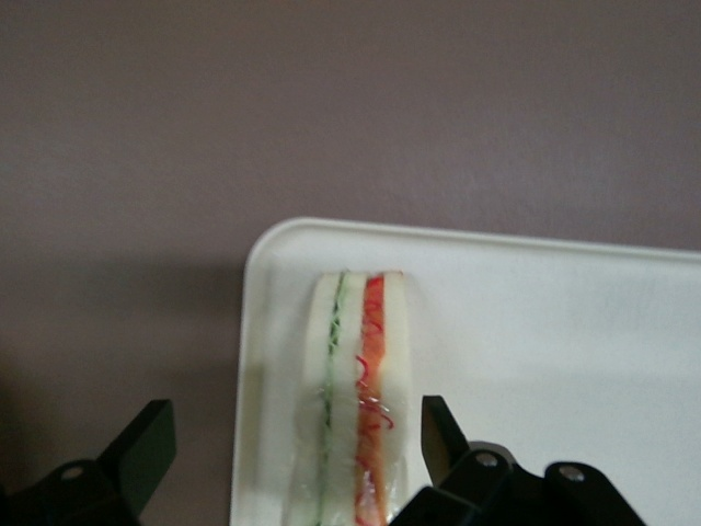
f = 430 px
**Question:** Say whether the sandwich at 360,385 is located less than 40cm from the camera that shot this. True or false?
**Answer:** true

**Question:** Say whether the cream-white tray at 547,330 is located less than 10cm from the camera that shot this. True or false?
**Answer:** false

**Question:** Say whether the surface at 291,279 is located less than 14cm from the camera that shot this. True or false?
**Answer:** false

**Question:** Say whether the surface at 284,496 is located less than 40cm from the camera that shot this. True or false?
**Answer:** true

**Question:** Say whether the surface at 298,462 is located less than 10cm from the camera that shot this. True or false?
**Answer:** false

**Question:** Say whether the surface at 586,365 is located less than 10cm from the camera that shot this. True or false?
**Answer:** false

